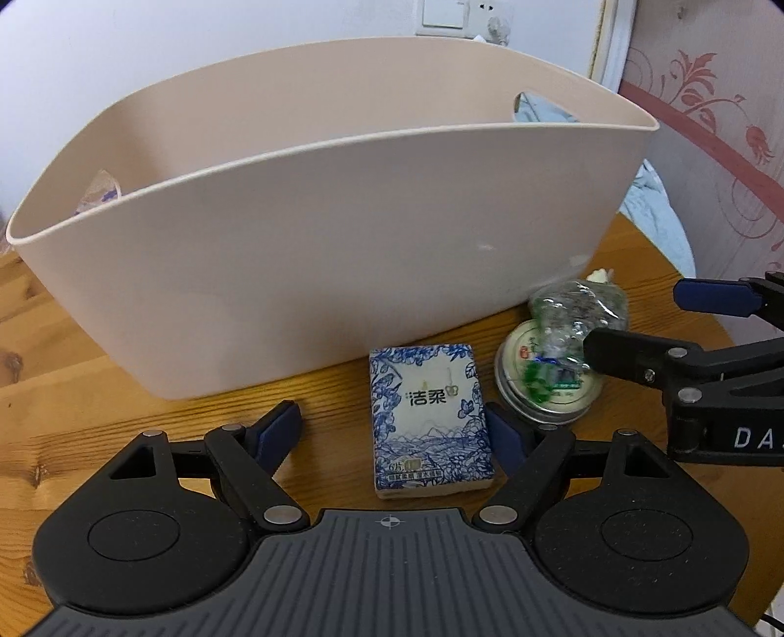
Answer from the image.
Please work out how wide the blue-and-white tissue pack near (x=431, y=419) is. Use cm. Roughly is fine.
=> 4
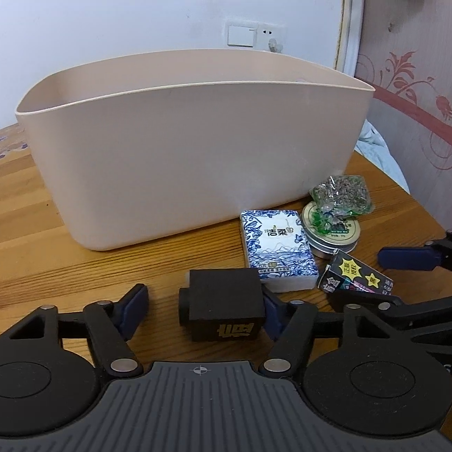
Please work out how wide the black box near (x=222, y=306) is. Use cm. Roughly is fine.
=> 4
